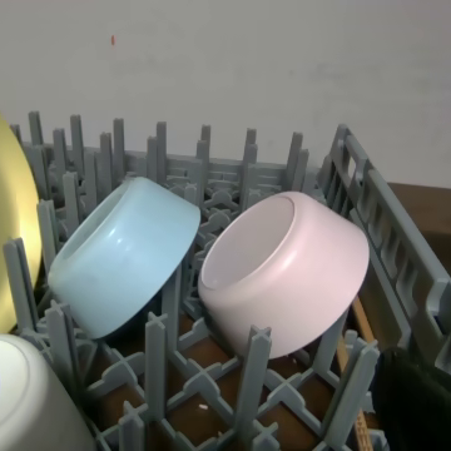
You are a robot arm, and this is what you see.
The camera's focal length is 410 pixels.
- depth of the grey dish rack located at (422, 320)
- 24 cm
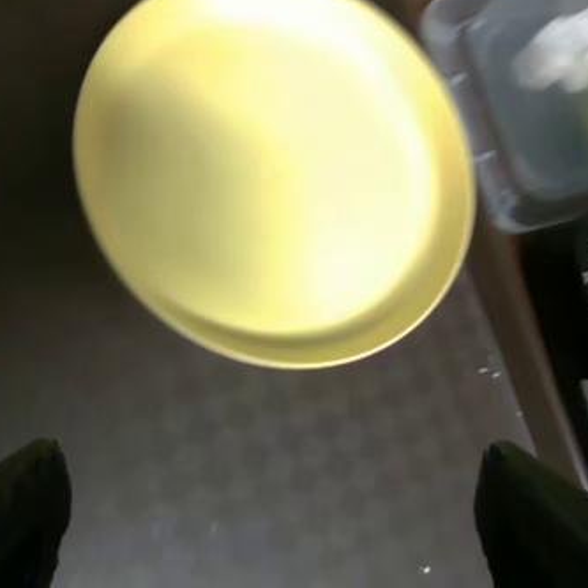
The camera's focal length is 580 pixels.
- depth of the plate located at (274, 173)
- 27 cm
